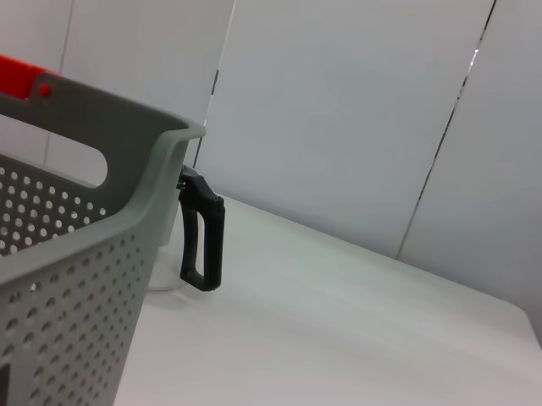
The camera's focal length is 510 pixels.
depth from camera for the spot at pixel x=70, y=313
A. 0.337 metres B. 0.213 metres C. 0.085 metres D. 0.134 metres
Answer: B
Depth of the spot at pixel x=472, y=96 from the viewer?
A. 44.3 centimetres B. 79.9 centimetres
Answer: B
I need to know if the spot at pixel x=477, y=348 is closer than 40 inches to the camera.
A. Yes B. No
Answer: A
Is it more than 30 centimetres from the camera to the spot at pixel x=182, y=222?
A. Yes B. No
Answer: A
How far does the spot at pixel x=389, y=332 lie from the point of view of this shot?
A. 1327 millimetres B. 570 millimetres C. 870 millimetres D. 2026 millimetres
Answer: B
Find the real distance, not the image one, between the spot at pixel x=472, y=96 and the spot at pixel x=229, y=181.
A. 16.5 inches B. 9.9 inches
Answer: A
